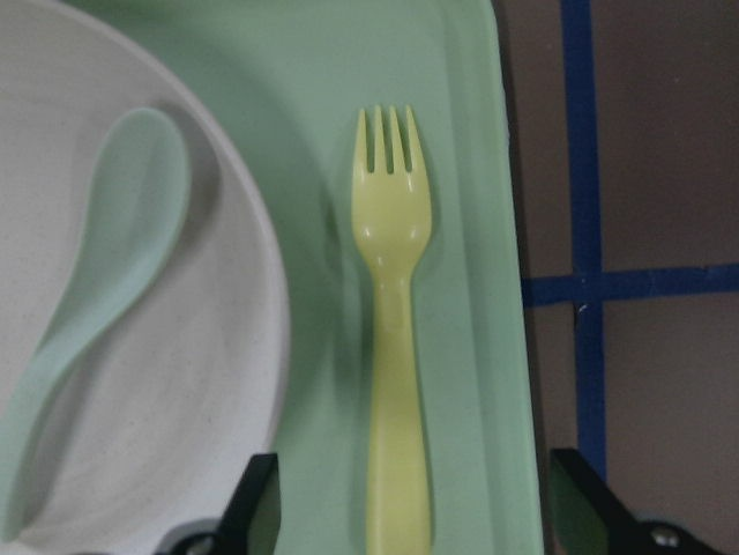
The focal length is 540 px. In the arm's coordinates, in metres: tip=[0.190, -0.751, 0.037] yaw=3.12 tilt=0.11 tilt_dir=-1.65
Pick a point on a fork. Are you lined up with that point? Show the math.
Fork: pixel (390, 199)
Where the gripper would land: (407, 451)
Offset right in the image ≈ -0.004 m
Offset up in the image ≈ 0.085 m
Image right, in the arm's axes = (cos(yaw), sin(yaw)) = (cos(3.12), sin(3.12)) = (-1.000, 0.022)
Image up, in the arm's axes = (-sin(yaw), cos(yaw)) = (-0.022, -1.000)
Move = offset right * image right + offset up * image up = -0.004 * (-1.000, 0.022) + 0.085 * (-0.022, -1.000) = (0.002, -0.085) m
New position = tip + move = (0.190, -0.751) + (0.002, -0.085) = (0.192, -0.836) m
Distance to move = sqrt(0.002^2 + (-0.085)^2) = 0.085 m
Lined up (within 0.02 m)? 0.085 >= 0.02, so no
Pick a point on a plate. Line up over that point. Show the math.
Plate: pixel (155, 430)
Where the gripper would land: (407, 451)
Offset right in the image ≈ -0.085 m
Offset up in the image ≈ 0.009 m
Image right, in the arm's axes = (cos(yaw), sin(yaw)) = (cos(3.12), sin(3.12)) = (-1.000, 0.022)
Image up, in the arm's axes = (-sin(yaw), cos(yaw)) = (-0.022, -1.000)
Move = offset right * image right + offset up * image up = -0.085 * (-1.000, 0.022) + 0.009 * (-0.022, -1.000) = (0.085, -0.011) m
New position = tip + move = (0.190, -0.751) + (0.085, -0.011) = (0.275, -0.762) m
Distance to move = sqrt(0.085^2 + (-0.011)^2) = 0.086 m
Already lined up (within 0.02 m)? 0.086 >= 0.02, so no
